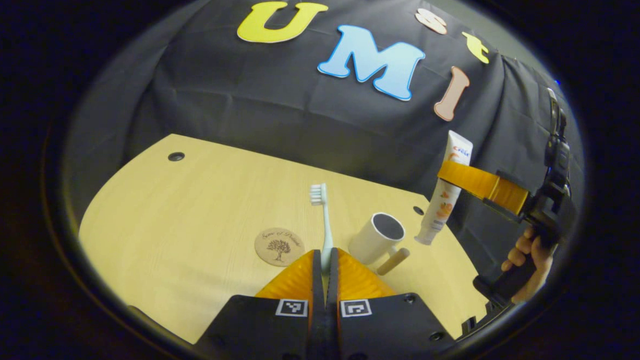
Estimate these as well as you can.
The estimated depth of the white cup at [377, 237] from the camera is 0.287m.
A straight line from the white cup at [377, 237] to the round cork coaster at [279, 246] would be 0.181m long.
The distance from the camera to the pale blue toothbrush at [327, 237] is 0.155m.
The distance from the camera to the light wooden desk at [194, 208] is 0.297m.
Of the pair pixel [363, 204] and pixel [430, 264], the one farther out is pixel [363, 204].
